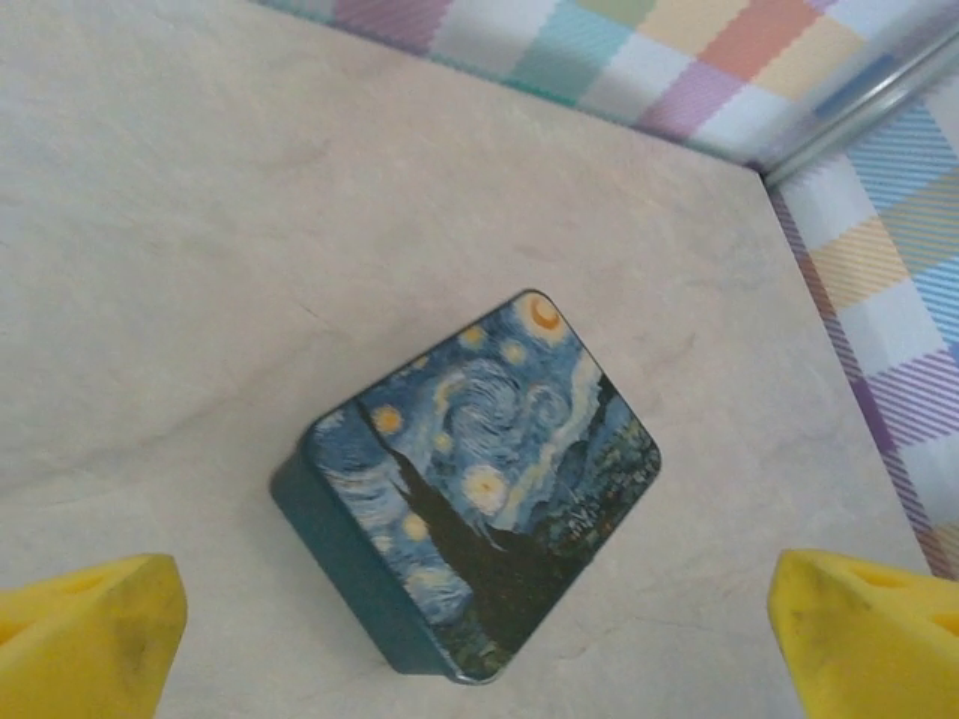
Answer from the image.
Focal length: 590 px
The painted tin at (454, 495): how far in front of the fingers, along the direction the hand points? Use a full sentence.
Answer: The remaining forward travel before the fingers are even with the painted tin at (454, 495) is 14.0 centimeters.
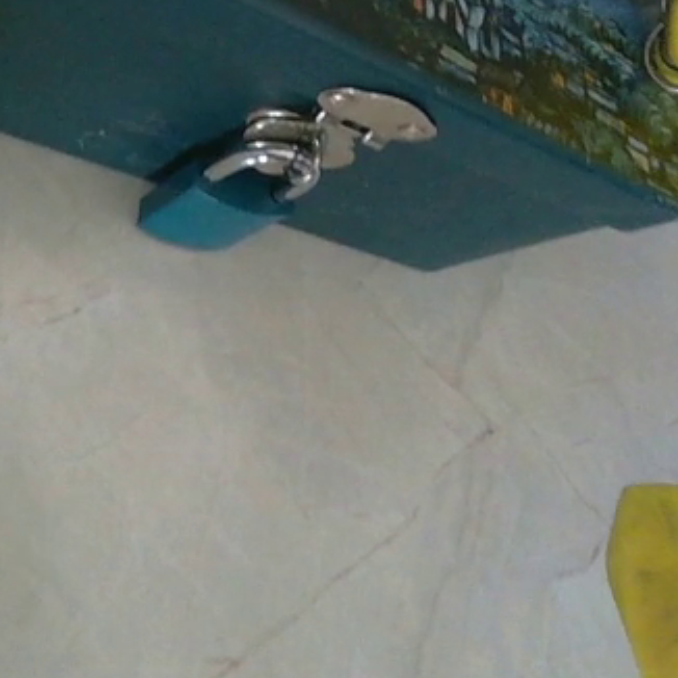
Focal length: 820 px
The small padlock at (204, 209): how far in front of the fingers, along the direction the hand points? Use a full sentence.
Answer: The remaining forward travel before the fingers are even with the small padlock at (204, 209) is 8.3 centimeters.
